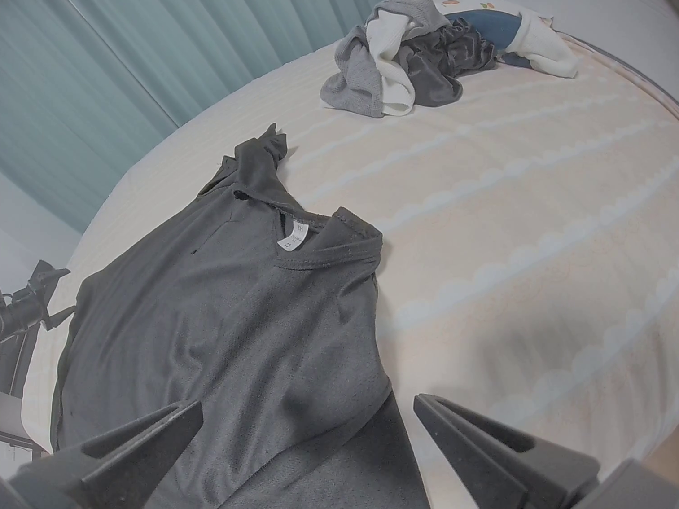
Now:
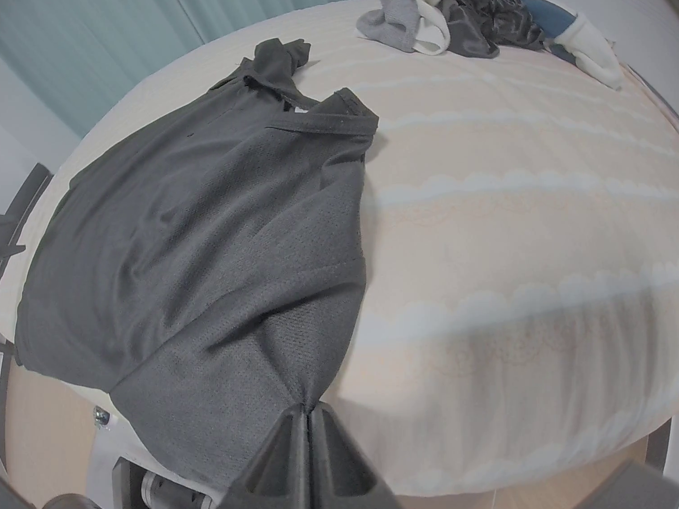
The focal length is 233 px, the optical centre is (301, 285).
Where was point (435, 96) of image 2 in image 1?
[422, 174]
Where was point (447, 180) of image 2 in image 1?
[457, 284]
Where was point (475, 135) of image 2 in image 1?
[472, 216]
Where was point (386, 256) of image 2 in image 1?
[418, 383]
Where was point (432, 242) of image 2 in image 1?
[456, 359]
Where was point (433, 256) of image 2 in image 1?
[459, 373]
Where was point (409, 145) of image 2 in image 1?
[414, 249]
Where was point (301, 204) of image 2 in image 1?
[331, 348]
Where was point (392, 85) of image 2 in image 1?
[377, 169]
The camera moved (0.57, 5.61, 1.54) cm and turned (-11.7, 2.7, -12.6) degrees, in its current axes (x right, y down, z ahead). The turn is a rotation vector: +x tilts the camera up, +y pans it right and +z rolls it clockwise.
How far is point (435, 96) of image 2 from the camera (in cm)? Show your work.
Same point in image 1: (422, 174)
Lens distortion: too large to triangulate
Depth ≈ 15.2 cm
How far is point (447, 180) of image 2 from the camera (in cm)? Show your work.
Same point in image 1: (457, 284)
Lens distortion: too large to triangulate
Depth ≈ 11.9 cm
